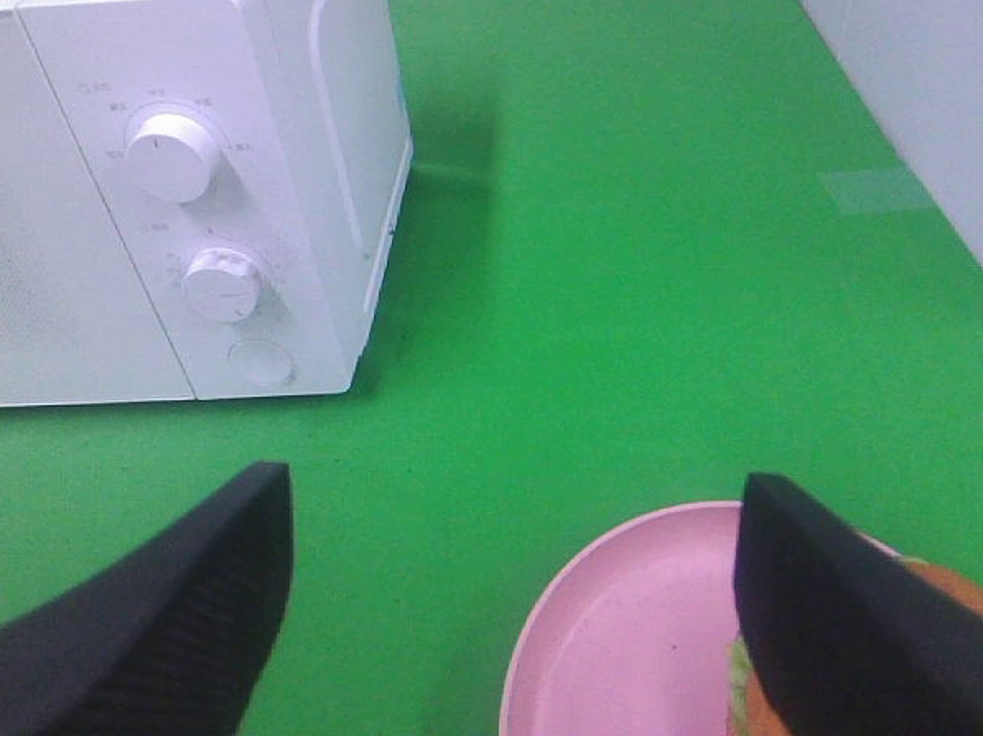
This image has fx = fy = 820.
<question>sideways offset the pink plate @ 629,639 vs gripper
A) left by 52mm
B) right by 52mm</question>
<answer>B)</answer>
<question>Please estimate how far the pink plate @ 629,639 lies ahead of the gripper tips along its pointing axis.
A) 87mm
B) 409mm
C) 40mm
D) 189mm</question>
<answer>D)</answer>
